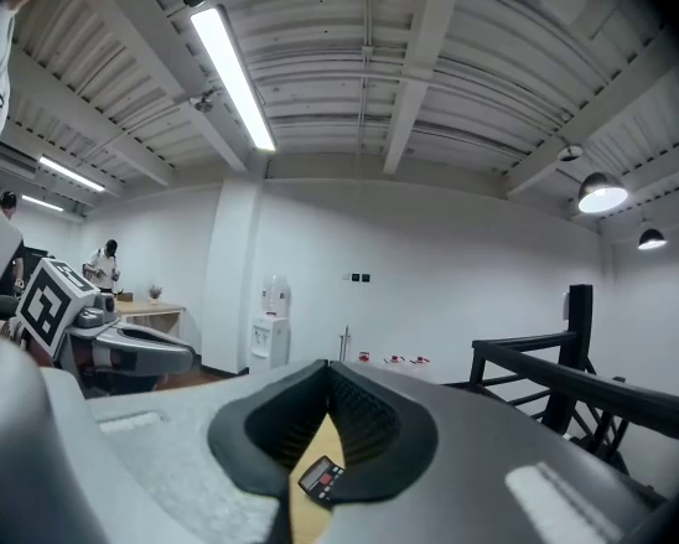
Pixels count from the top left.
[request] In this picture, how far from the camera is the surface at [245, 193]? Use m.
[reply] From the viewpoint of this photo, the surface at [245, 193] is 2.033 m away.
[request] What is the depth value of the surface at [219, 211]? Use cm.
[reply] Measured from the camera, the surface at [219, 211] is 200.0 cm away.
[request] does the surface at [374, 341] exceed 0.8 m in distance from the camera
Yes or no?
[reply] Yes.
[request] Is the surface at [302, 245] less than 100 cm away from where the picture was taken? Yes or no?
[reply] No.
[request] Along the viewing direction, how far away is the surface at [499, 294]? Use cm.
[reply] Along the camera's viewing axis, the surface at [499, 294] is 208.7 cm out.
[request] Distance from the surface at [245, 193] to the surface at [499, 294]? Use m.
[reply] As the crow flies, the surface at [499, 294] to the surface at [245, 193] is 3.499 m.
